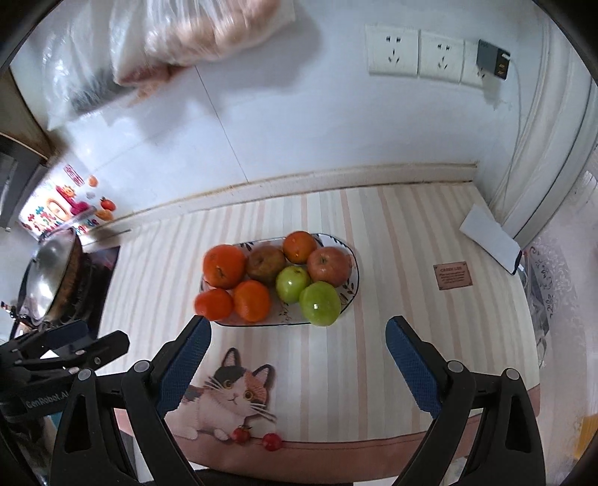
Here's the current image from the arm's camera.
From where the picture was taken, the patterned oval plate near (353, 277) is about 35 cm away.
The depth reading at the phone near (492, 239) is 34 cm.
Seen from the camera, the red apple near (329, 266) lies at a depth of 32 cm.
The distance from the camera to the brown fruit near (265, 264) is 35 cm.
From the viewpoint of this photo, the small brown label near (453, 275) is 34 cm away.
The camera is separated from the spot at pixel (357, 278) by 34 cm.
